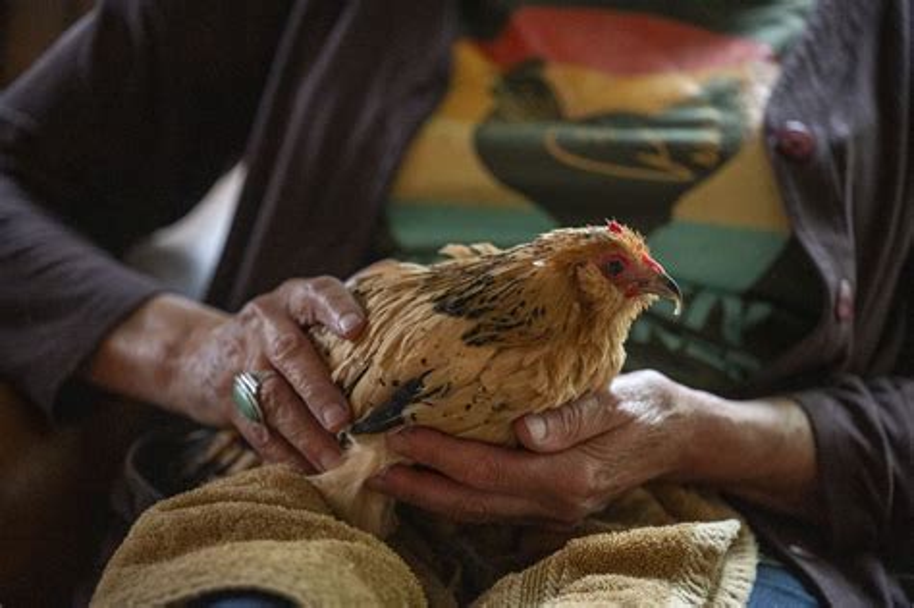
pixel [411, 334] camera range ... 0.87 m
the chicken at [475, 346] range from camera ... 0.85 m
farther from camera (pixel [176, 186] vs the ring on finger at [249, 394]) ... pixel [176, 186]
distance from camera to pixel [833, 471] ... 1.01 m
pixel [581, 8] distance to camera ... 1.14 m
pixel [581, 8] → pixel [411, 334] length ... 0.37 m
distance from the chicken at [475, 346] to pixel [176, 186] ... 0.41 m
